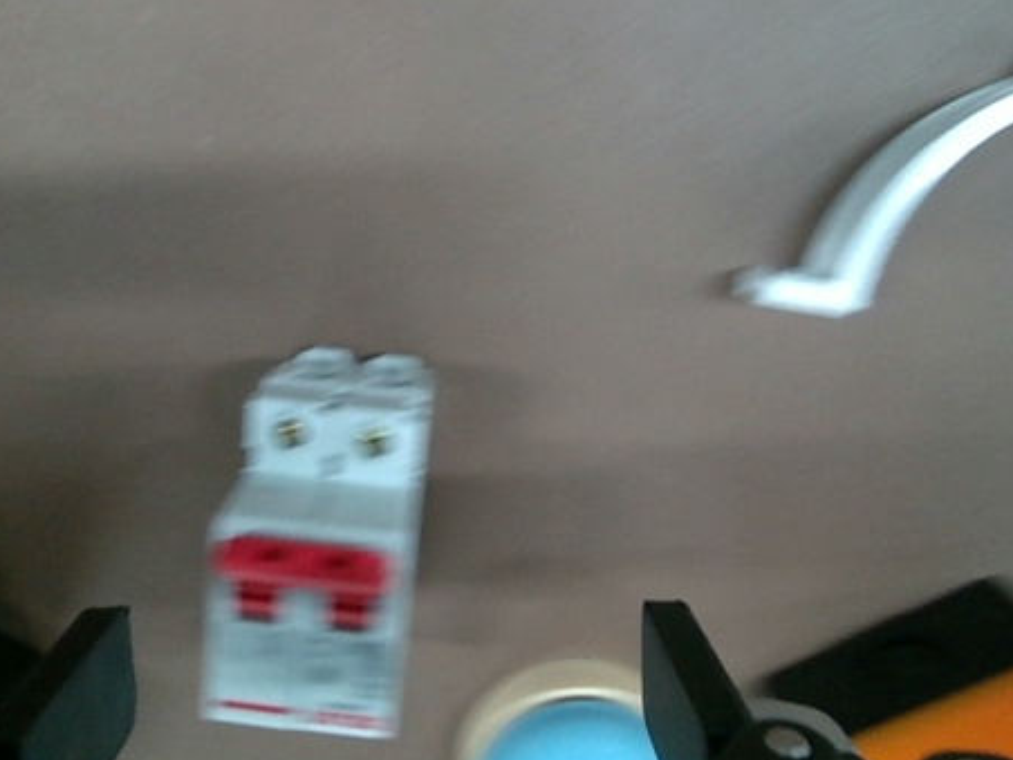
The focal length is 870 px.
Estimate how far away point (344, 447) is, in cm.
18.1
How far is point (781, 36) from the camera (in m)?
0.203
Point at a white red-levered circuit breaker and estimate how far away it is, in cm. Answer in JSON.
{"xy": [314, 543], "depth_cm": 16.1}
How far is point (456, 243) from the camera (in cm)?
21.6
